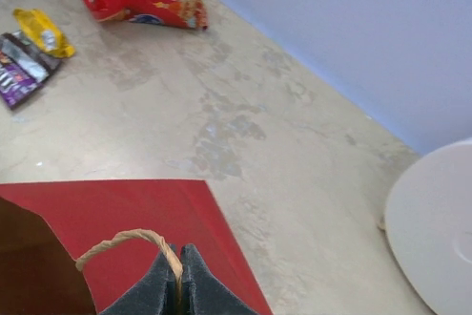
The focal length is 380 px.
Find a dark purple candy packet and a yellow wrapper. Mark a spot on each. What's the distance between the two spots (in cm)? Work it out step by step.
Dark purple candy packet: at (15, 86), depth ~ 55.6 cm
Yellow wrapper: at (38, 27), depth ~ 59.6 cm
Gap in the image plane ~ 11.0 cm
Depth gap = 59.6 - 55.6 = 4.0 cm
Straight-line distance = sqrt(gap in the image plane**2 + depth gap**2) = sqrt(11.0**2 + 4.0**2) = 11.7 cm
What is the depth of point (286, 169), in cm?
58.2
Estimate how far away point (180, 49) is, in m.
0.658
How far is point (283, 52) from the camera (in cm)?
68.6
